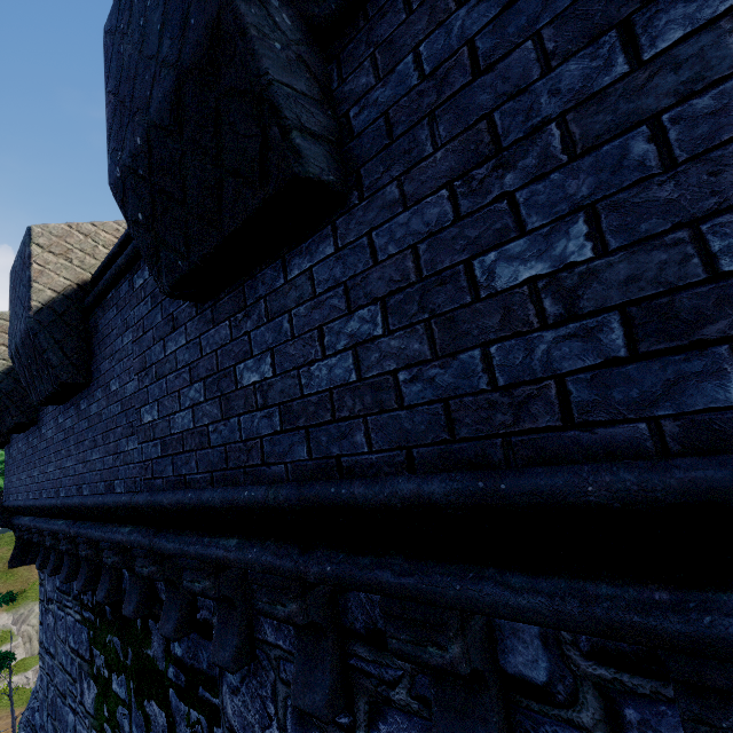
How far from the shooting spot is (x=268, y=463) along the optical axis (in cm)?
195

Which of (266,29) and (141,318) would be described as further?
(141,318)

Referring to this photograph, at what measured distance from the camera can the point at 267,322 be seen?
199cm

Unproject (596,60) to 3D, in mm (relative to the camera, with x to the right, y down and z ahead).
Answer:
(646, -861, 1030)

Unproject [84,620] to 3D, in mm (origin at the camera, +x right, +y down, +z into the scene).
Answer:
(-4372, 3929, 5676)

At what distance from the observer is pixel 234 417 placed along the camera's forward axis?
7.14ft

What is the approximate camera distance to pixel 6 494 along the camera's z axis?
26.0 ft

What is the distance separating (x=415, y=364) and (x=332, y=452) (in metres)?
0.58

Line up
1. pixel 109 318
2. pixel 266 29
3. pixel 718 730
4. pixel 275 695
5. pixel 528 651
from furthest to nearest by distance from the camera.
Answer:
pixel 109 318, pixel 275 695, pixel 528 651, pixel 266 29, pixel 718 730

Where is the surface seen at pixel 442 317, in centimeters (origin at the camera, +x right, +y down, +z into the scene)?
(27, -17, 131)

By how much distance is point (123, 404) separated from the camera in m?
3.40

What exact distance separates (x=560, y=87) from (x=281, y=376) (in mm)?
1573

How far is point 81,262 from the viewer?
4.28 m

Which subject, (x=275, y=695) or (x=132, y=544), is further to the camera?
(x=132, y=544)

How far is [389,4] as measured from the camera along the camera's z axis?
1513 millimetres

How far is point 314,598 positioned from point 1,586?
174 feet

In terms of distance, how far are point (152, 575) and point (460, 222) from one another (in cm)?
381

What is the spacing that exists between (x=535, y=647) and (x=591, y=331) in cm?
139

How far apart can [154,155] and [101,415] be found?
9.95 ft

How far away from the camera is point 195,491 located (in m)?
2.38

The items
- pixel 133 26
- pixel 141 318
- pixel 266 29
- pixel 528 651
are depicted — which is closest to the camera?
pixel 266 29

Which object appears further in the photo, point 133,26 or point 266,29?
point 133,26

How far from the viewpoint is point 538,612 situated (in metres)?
1.14
